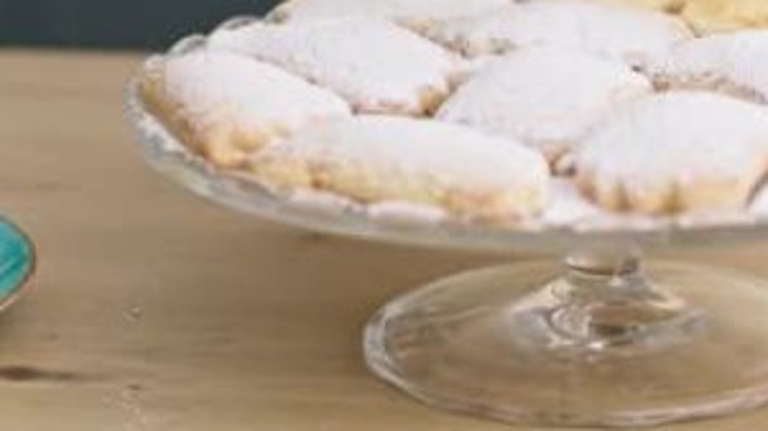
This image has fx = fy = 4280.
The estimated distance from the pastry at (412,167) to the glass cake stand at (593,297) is 15cm.
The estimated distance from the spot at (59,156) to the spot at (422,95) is 30cm.
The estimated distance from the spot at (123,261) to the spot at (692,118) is 28cm.
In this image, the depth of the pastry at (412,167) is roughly 137cm.
